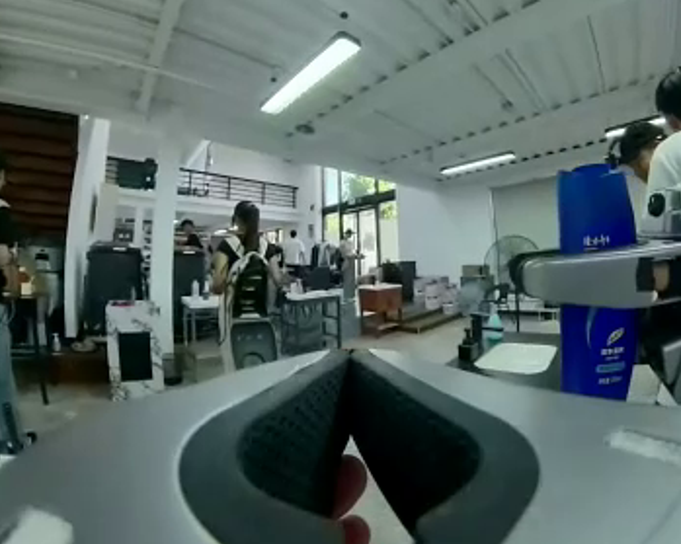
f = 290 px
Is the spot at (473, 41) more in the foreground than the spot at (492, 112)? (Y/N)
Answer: Y
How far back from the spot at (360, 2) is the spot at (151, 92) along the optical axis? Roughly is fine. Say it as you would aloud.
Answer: seventy-one centimetres
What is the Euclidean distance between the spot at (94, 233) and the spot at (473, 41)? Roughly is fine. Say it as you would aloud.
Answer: four hundred eighty-one centimetres
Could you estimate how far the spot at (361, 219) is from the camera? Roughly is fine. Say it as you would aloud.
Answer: five hundred ninety-three centimetres
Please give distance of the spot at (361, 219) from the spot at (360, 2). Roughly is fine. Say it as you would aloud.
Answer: four hundred sixty-one centimetres
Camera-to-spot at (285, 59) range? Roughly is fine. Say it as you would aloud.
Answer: two hundred centimetres
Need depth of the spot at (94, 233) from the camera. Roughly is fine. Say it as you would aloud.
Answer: three hundred thirty-two centimetres
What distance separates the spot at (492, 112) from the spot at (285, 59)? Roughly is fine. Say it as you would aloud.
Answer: two hundred forty-two centimetres
